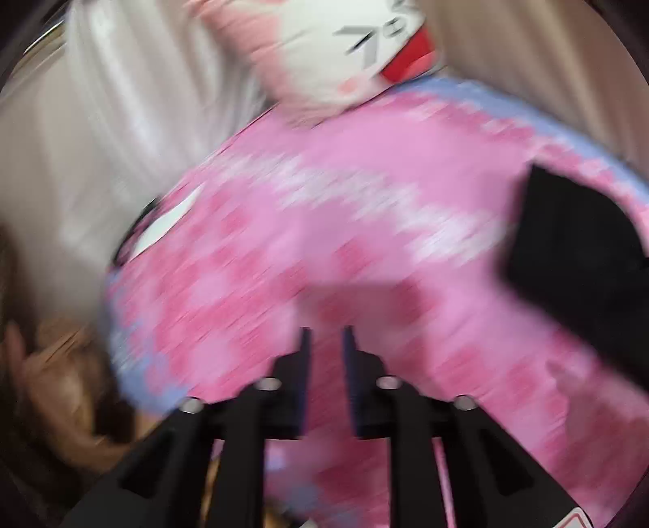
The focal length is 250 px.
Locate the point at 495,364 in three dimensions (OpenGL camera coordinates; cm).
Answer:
(11.6, -6.2, -13.5)

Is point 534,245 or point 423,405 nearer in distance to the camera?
point 423,405

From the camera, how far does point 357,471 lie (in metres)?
0.12

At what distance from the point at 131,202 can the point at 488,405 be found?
0.48 metres

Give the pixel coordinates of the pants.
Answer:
(576, 244)

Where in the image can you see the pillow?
(344, 53)

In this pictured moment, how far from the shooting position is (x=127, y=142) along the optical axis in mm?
240

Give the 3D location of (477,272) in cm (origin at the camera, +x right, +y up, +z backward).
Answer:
(11.9, 0.1, -17.3)

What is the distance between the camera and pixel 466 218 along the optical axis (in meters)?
0.20

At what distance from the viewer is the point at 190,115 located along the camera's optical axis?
30.5 cm

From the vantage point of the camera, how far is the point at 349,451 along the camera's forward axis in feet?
0.42

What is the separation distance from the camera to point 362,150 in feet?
0.93

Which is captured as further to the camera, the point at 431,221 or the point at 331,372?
the point at 431,221

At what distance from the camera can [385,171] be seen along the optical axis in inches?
10.00

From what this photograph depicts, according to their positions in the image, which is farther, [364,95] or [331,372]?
[364,95]

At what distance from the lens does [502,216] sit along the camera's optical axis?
0.20 metres

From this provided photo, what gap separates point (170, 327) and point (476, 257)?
0.27 metres

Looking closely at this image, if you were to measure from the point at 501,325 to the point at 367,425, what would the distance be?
141mm
